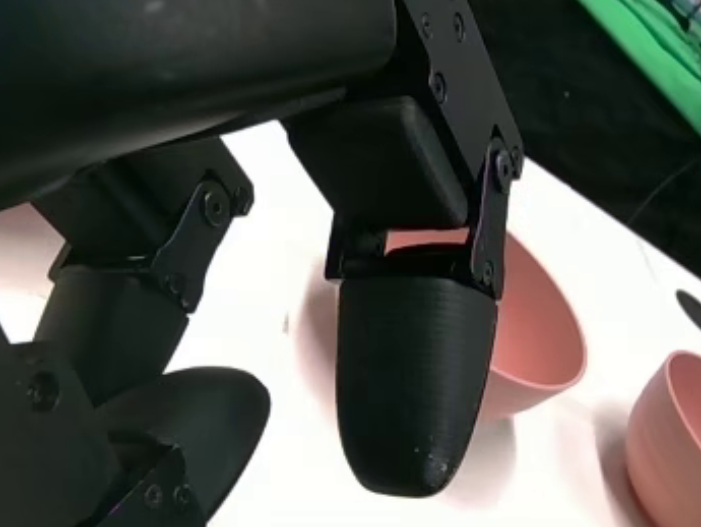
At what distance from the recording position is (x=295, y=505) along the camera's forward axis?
0.27 m

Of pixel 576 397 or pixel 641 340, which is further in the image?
pixel 641 340

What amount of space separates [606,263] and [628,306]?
0.154 feet

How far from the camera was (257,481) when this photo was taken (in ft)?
0.87

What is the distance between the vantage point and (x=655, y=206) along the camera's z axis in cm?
106.6

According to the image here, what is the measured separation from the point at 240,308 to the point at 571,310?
148 millimetres

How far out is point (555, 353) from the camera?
13.81 inches

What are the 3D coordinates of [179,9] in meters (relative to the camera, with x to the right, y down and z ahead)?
(-0.013, -0.020, 0.063)

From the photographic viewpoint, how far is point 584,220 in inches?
25.93

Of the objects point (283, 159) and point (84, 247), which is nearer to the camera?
point (84, 247)

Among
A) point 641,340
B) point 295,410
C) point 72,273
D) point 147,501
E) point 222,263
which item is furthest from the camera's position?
point 641,340

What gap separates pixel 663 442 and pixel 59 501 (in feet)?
1.09

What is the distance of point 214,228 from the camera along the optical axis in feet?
0.49

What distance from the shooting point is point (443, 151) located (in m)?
0.12

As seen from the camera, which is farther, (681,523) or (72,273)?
(681,523)

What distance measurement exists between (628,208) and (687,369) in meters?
0.69

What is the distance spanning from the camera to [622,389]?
47.4cm

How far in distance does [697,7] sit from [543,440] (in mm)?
1262

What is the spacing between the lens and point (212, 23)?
0.07m

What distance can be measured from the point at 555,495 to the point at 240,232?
0.18m

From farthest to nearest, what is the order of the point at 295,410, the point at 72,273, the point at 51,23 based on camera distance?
the point at 295,410
the point at 72,273
the point at 51,23

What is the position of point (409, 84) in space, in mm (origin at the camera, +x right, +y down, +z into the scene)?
(8, -26, 115)

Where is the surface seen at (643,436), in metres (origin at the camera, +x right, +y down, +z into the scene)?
(0.141, 0.083, 0.377)
